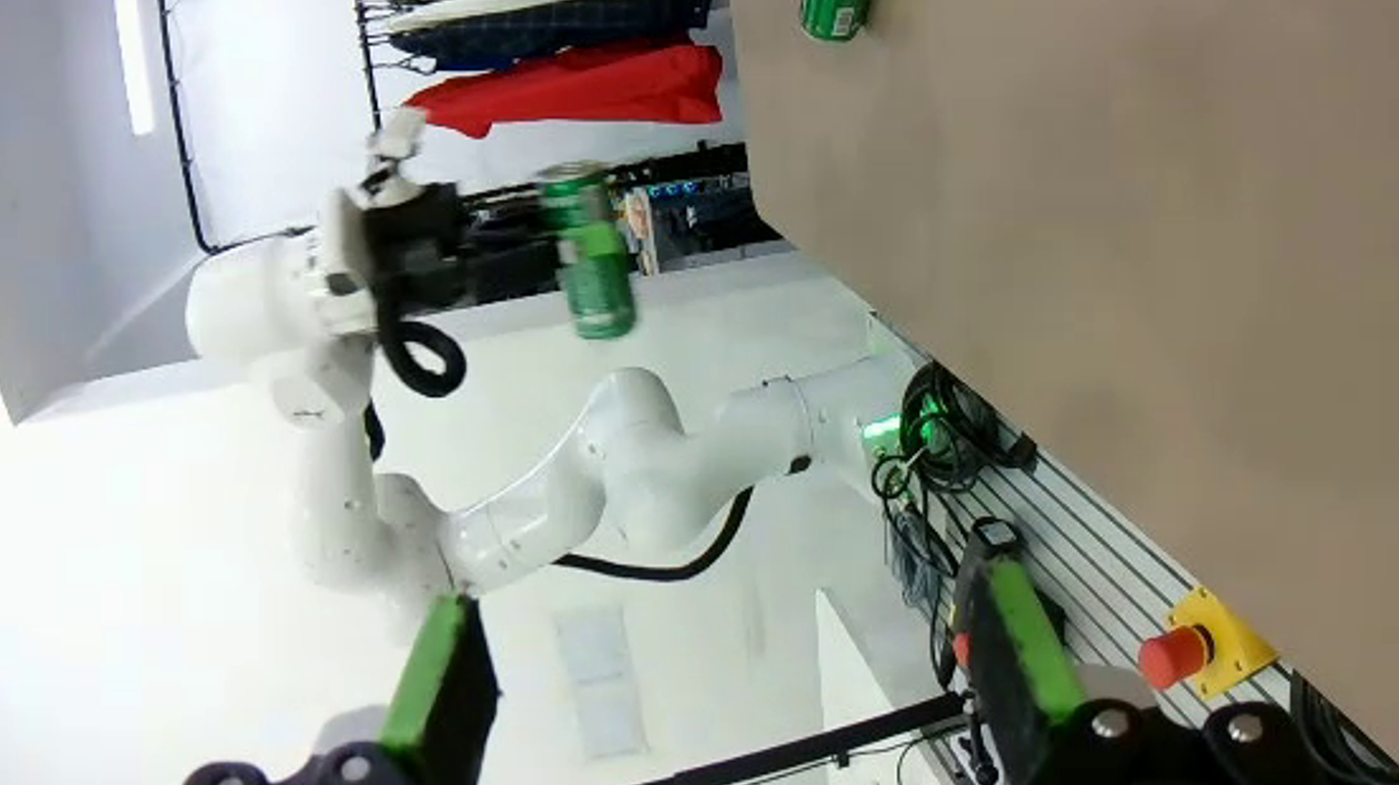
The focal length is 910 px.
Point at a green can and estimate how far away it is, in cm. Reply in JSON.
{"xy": [574, 193], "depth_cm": 63.4}
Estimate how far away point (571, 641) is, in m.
2.415
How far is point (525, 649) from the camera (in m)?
2.384
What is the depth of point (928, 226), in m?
0.681
